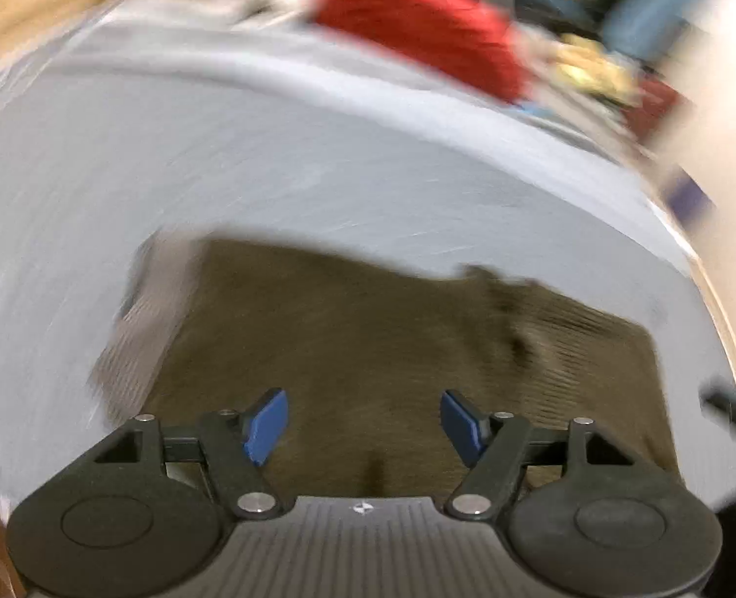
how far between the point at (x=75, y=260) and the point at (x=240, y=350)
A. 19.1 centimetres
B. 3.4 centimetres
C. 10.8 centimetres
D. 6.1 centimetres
A
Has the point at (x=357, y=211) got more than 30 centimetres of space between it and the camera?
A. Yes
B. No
A
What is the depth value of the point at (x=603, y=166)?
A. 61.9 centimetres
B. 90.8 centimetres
B
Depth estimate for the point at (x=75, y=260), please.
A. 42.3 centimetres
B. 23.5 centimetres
B
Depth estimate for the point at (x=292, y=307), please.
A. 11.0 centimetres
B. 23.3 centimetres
B
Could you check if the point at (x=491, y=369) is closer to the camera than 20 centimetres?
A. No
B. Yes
A
